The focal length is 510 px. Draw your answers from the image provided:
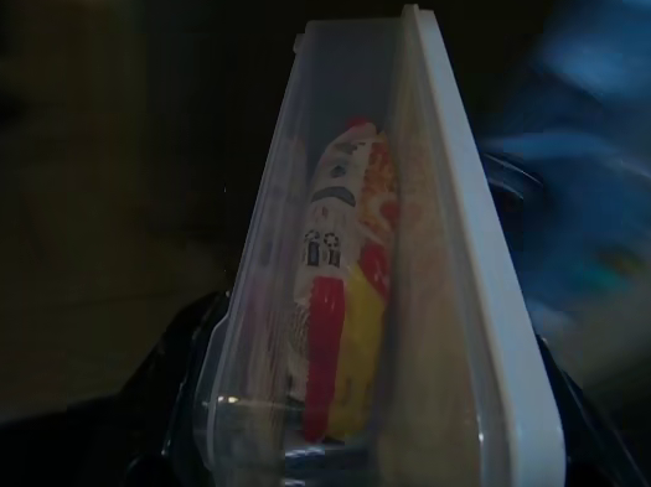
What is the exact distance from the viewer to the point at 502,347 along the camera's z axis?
6.7cm

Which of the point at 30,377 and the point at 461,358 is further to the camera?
the point at 30,377

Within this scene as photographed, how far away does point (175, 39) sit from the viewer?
826 mm

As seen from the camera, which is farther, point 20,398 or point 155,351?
point 20,398

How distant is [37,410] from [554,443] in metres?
0.95

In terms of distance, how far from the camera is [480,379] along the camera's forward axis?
0.218 ft

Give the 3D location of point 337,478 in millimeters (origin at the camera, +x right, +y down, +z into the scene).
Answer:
(2, 34, 72)

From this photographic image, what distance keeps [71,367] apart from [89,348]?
1.71 inches

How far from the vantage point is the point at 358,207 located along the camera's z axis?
0.12 meters

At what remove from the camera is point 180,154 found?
0.89 m

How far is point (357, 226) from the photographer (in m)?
0.12

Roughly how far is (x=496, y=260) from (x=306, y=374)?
1.45 inches

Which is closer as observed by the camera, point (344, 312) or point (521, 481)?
point (521, 481)

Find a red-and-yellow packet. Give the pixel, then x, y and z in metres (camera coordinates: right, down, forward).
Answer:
[342,301], at (0.003, 0.011, 0.094)

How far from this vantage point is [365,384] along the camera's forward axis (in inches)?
3.48

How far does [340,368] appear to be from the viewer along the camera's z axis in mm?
88

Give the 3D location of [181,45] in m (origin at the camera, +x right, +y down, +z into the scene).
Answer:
(-0.237, -0.326, 0.825)

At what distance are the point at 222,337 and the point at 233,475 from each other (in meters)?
0.02
